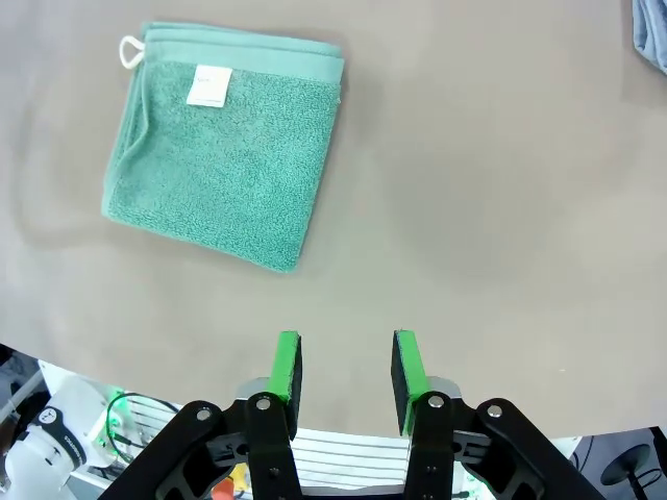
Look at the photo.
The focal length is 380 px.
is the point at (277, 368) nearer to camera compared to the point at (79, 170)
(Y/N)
Y.

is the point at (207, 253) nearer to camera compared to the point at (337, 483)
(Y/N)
Y.

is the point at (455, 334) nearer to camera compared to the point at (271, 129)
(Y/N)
N.

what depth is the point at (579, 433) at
Approximately 36.1 cm.

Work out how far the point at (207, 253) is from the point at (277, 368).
Approximately 22.3 cm.

